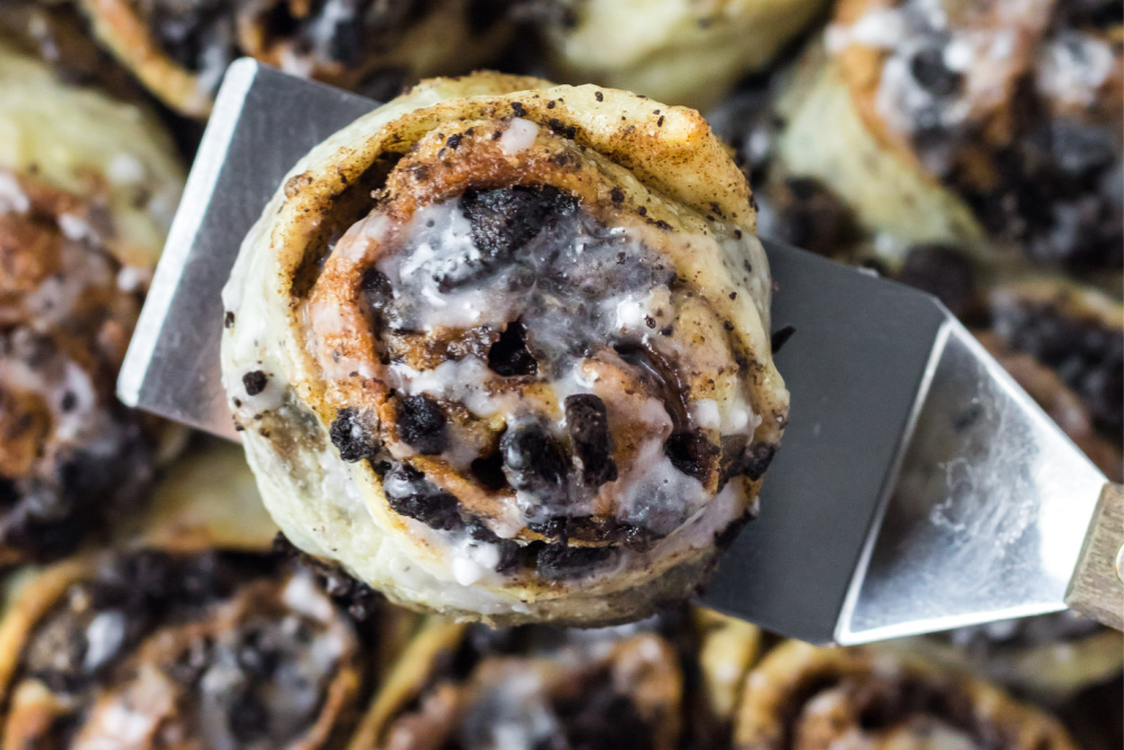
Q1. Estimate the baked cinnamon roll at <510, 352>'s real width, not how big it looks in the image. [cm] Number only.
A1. 7.8

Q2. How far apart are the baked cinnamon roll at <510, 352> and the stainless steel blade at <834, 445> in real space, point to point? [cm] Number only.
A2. 6.8

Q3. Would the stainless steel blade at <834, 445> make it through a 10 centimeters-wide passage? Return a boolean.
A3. true

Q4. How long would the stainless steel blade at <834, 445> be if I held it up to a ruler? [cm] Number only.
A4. 15.8

